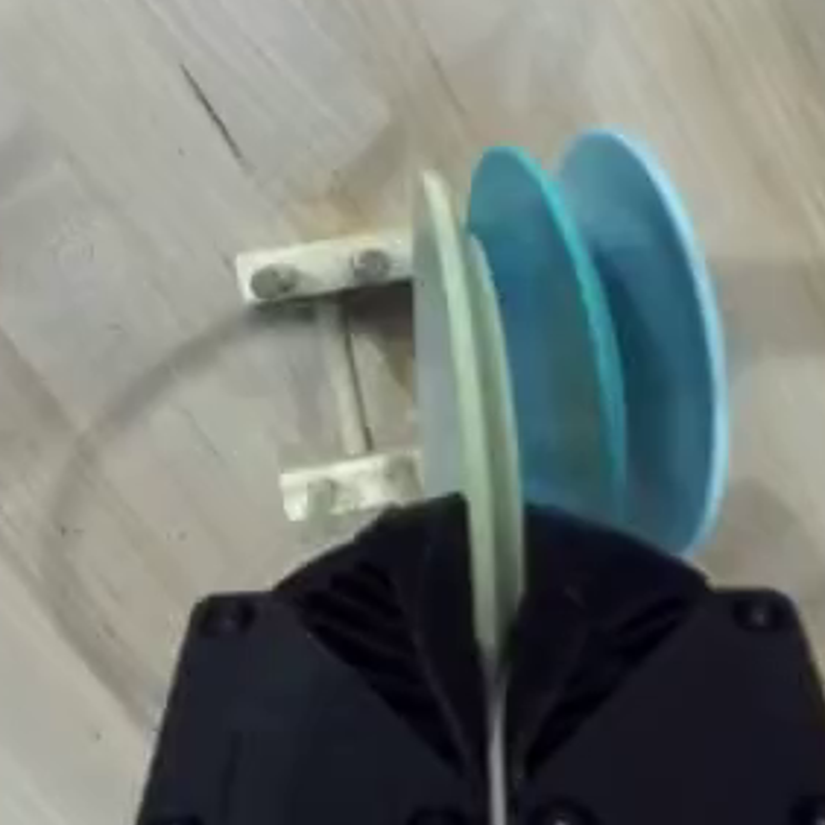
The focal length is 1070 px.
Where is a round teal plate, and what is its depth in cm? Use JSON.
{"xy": [624, 197], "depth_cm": 25.7}
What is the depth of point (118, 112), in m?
0.322
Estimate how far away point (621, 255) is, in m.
0.264
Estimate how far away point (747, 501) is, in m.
0.365
